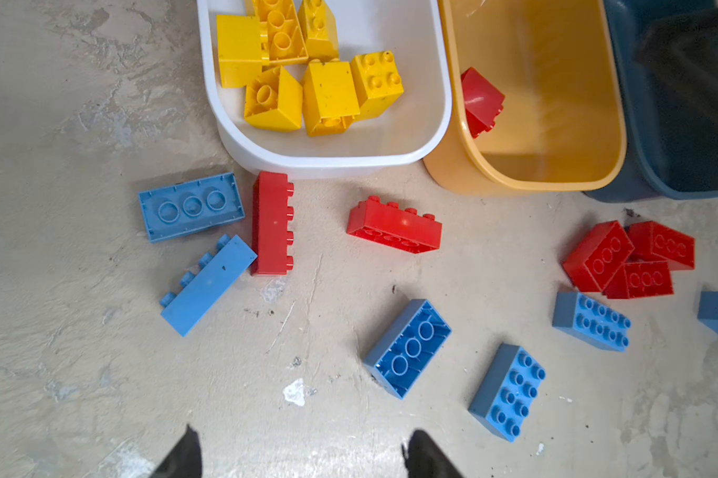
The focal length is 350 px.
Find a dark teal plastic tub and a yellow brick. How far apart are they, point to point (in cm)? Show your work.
Dark teal plastic tub: at (682, 160), depth ~ 37.8 cm
Yellow brick: at (374, 68), depth ~ 25.5 cm
Offset across the image ~ 35.7 cm
Depth offset = 37.8 - 25.5 = 12.3 cm
Total distance = sqrt(offset across the image**2 + depth offset**2) = sqrt(35.7**2 + 12.3**2) = 37.8 cm
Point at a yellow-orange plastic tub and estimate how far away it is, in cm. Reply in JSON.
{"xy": [521, 4], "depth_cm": 34.9}
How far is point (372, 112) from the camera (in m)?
0.276
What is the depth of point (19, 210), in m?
0.218
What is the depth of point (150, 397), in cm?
22.5
